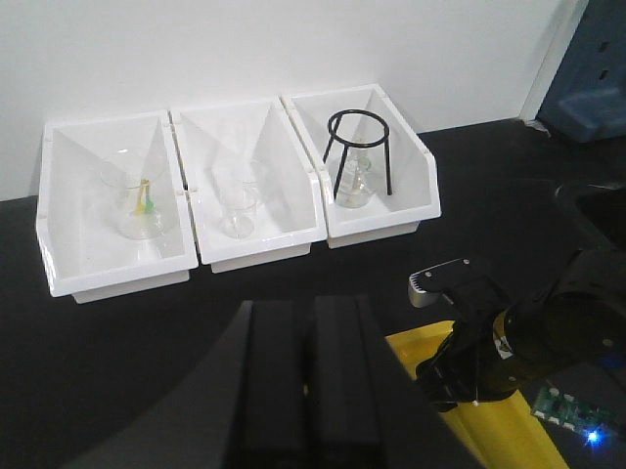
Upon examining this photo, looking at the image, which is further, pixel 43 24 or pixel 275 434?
pixel 43 24

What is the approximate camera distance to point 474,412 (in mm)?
505

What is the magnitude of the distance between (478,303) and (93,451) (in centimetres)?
35.7

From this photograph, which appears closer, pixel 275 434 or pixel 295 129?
pixel 275 434

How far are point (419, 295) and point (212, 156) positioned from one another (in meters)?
0.434

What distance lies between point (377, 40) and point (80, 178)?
454mm

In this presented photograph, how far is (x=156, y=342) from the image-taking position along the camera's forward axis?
54.3cm

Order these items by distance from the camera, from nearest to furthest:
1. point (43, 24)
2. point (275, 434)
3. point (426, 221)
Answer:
point (275, 434), point (43, 24), point (426, 221)

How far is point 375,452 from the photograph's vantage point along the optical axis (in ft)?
0.218

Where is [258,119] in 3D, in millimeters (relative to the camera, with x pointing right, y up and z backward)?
(-65, 137, -704)

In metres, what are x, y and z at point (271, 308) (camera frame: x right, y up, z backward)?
(-0.007, -0.021, -0.104)

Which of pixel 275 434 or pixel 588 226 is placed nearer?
pixel 275 434

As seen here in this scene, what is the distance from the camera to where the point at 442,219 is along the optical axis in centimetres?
70.1

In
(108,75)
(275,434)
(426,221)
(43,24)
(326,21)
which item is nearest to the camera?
(275,434)

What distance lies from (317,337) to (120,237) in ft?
1.963

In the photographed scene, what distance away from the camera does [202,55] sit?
62.5 cm

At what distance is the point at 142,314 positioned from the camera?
1.860 feet

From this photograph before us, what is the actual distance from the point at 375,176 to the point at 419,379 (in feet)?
1.031

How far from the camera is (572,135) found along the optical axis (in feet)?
2.717

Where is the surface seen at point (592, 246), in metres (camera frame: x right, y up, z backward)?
(0.405, -0.047, -0.683)

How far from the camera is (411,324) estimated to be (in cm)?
57.3

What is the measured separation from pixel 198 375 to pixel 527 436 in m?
0.490

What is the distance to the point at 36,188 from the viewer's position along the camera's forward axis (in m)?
0.686
